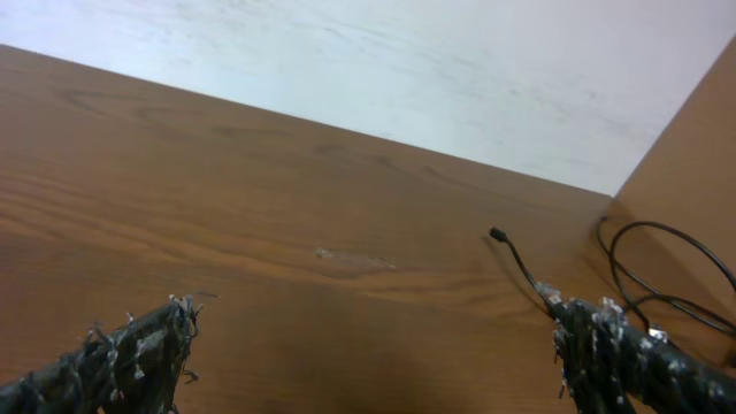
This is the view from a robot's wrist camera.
I'd like to know the distance between pixel [288, 294] and pixel [135, 253]. Measure in centimetres. Format: JSON
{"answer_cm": 12.9}
How far away does pixel [32, 123] sit from the point where this was shot? Measure in centimetres. Format: JSON
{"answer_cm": 40.3}
I'd like the distance from the camera to pixel [248, 24]. Measure in centimetres. Format: JSON
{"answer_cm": 52.8}
What's the camera depth reading for pixel [288, 294]? Measure in centimetres. Format: JSON
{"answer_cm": 31.1}
What's the distance to pixel [135, 253] from the camera position? Measure in centimetres. Format: JSON
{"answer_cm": 30.2}
Find the depth of pixel [430, 351]. Measure in centimetres. Format: JSON
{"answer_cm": 30.4}
